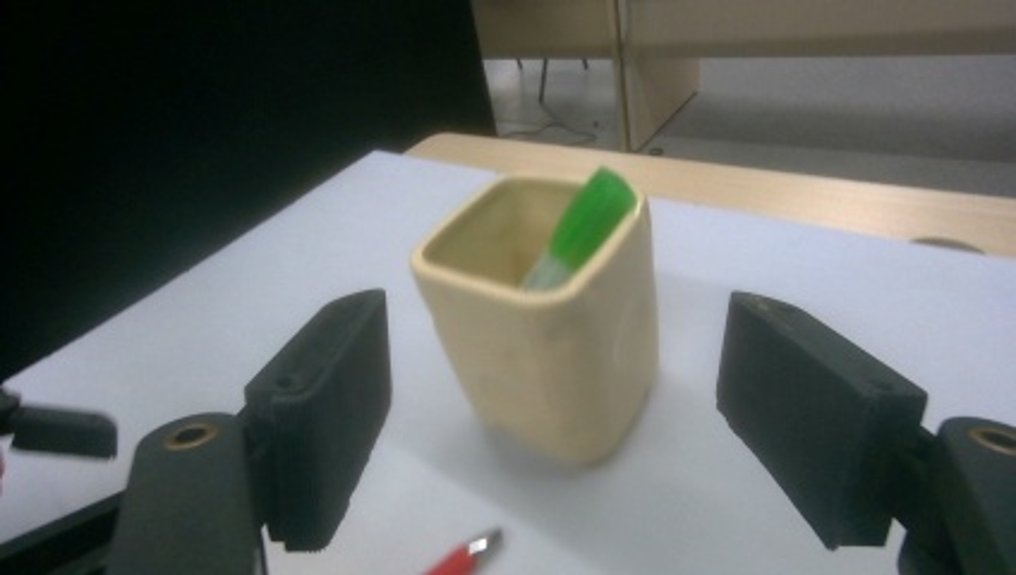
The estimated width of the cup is 9.9cm.
